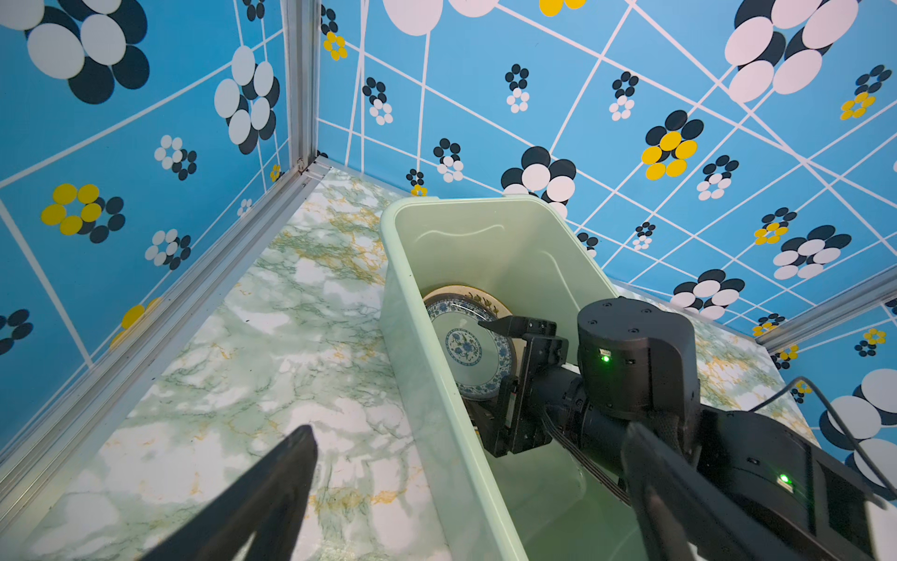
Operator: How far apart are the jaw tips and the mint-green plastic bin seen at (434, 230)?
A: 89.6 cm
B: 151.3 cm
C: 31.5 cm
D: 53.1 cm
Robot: C
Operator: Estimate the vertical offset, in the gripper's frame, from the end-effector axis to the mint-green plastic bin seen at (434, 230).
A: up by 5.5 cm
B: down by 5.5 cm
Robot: B
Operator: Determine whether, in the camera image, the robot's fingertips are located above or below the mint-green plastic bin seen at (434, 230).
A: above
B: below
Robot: B
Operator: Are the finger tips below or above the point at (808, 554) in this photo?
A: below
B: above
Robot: B
